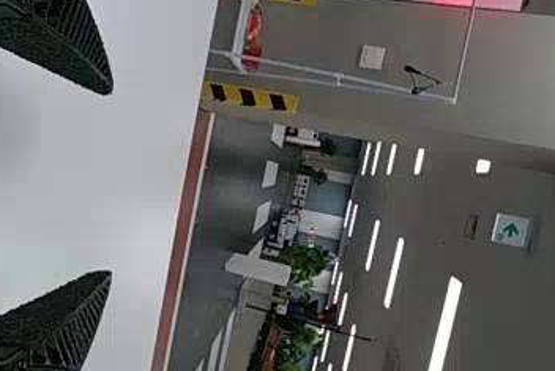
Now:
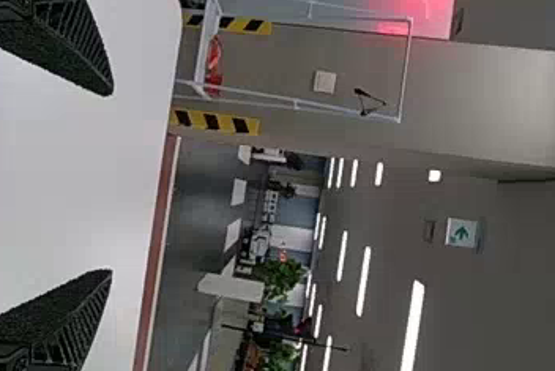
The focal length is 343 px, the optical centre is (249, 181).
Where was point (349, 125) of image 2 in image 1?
[396, 105]
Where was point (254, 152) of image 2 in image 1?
[288, 134]
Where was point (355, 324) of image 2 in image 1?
[382, 316]
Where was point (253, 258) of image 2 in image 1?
[280, 241]
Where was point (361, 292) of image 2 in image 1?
[391, 284]
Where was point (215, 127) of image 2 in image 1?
[251, 102]
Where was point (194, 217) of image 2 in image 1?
[225, 195]
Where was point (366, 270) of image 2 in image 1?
[397, 262]
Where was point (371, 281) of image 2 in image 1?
[402, 274]
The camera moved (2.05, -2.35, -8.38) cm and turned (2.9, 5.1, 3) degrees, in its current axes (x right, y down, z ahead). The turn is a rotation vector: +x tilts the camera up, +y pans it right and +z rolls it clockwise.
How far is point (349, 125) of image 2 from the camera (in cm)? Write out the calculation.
Match in image 1: (396, 105)
Lens distortion: small
Corrected for the turn = (396, 105) rotated by (-2.9, -5.1, -3) degrees = (356, 119)
Shift in x = 356 - 349 = 7 px, too small to triangulate
Estimated depth ≈ 203.6 cm
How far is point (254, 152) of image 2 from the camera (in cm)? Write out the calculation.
Match in image 1: (288, 134)
Lens distortion: small
Corrected for the turn = (288, 134) rotated by (-2.9, -5.1, -3) degrees = (255, 151)
Shift in x = 255 - 254 = 1 px, too small to triangulate
Estimated depth ≈ 901.5 cm
